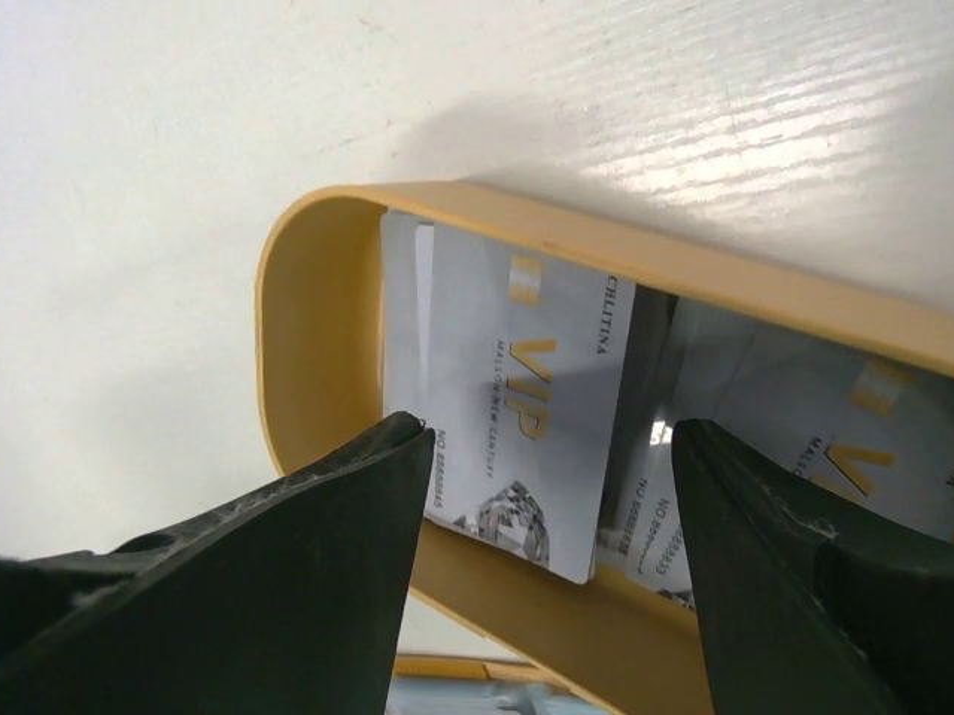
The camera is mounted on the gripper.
the tan tray at 598,632 side relative to gripper (left/right) ... Right.
